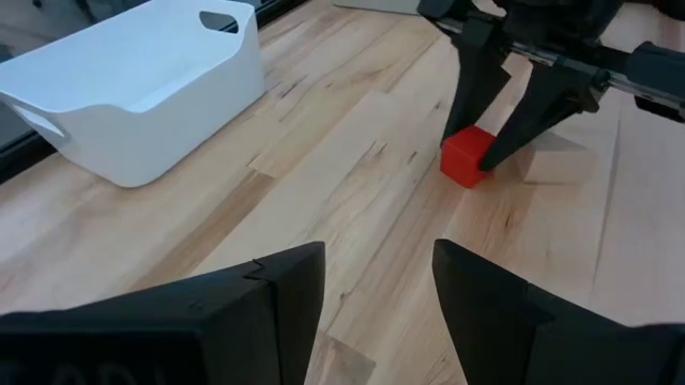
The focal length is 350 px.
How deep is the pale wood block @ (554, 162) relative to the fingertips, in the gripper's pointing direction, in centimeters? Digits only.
13.5
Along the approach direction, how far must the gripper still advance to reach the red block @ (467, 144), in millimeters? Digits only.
148
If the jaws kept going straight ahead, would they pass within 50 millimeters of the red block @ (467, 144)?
No.
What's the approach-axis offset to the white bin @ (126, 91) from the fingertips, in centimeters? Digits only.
28.7
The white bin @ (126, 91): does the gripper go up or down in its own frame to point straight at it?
up
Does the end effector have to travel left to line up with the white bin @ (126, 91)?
Yes.
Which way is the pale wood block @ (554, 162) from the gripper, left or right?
right
